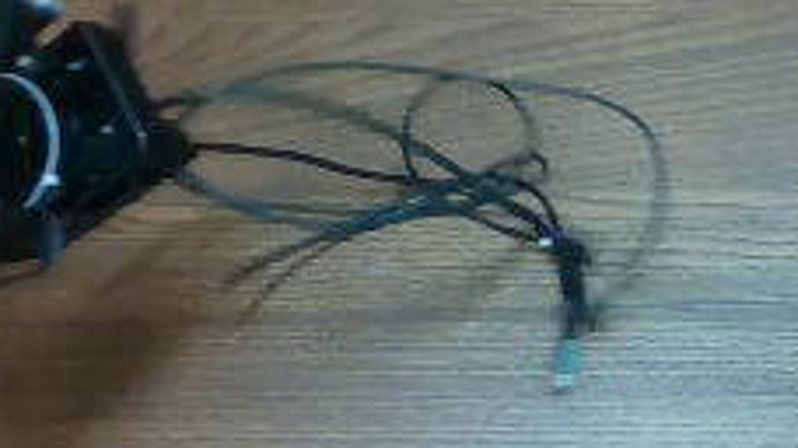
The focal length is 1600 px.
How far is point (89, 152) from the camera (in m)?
0.677
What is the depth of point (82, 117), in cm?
67.6
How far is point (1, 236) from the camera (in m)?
0.699
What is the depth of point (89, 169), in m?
0.677
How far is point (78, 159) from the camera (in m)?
0.673
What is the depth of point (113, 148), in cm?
67.1
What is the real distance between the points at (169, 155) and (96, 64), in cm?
8.2
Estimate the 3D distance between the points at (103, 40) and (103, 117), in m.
0.034
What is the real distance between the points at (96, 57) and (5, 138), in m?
0.059
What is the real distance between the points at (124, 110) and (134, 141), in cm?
1.4
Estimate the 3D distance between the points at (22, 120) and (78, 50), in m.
0.047
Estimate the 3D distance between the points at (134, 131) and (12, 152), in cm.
5.1
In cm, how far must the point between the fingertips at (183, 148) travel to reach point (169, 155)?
3.1
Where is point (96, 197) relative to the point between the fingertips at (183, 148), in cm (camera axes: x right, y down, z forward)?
-1.8, 2.6, -8.1
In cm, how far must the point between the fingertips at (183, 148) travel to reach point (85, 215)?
9.2
